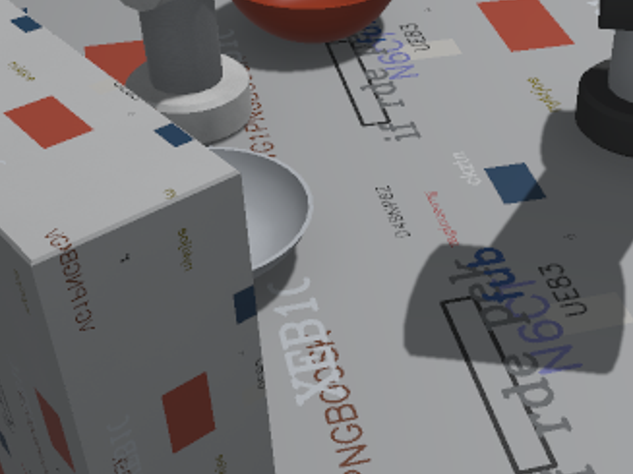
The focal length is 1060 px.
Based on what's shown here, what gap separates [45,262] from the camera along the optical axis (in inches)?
9.30

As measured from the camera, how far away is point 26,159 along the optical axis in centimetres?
26.7

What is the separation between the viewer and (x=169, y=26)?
75.1cm

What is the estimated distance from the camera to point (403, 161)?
0.766 meters

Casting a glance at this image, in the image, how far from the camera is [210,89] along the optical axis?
0.788 m
